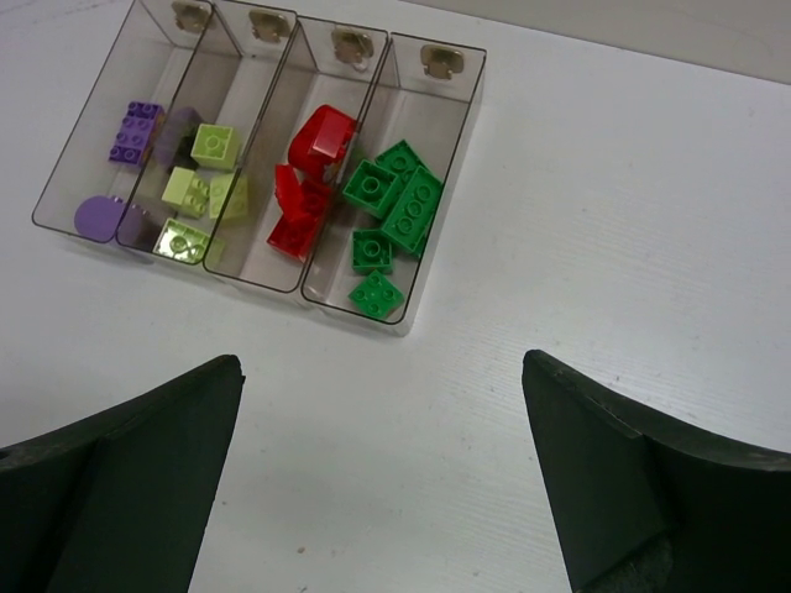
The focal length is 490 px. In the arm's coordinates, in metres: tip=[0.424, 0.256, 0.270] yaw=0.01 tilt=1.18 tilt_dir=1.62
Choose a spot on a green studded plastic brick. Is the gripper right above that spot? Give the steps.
Green studded plastic brick: at (375, 295)
Spot straight below the gripper: (422, 418)
Gap right in the picture: about -0.033 m
Gap up in the picture: about 0.091 m
Picture right, in the arm's axes = (cos(yaw), sin(yaw)) = (cos(0.01), sin(0.01)) = (1.000, 0.010)
Picture up, in the arm's axes = (-sin(yaw), cos(yaw)) = (-0.010, 1.000)
Move = gap right * picture right + gap up * picture up = -0.033 * (1.000, 0.010) + 0.091 * (-0.010, 1.000) = (-0.034, 0.091) m
New position = tip + move = (0.424, 0.256) + (-0.034, 0.091) = (0.390, 0.347) m
Length of the move = sqrt((-0.034)^2 + 0.091^2) = 0.097 m
Lined up (within 0.02 m)? 0.097 >= 0.02, so no
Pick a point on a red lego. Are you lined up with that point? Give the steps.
Red lego: at (319, 145)
Spot straight below the gripper: (422, 418)
Gap right in the picture: about -0.071 m
Gap up in the picture: about 0.200 m
Picture right, in the arm's axes = (cos(yaw), sin(yaw)) = (cos(0.01), sin(0.01)) = (1.000, 0.010)
Picture up, in the arm's axes = (-sin(yaw), cos(yaw)) = (-0.010, 1.000)
Move = gap right * picture right + gap up * picture up = -0.071 * (1.000, 0.010) + 0.200 * (-0.010, 1.000) = (-0.073, 0.199) m
New position = tip + move = (0.424, 0.256) + (-0.073, 0.199) = (0.351, 0.455) m
Length of the move = sqrt((-0.073)^2 + 0.199^2) = 0.212 m
Lined up (within 0.02 m)? 0.212 >= 0.02, so no
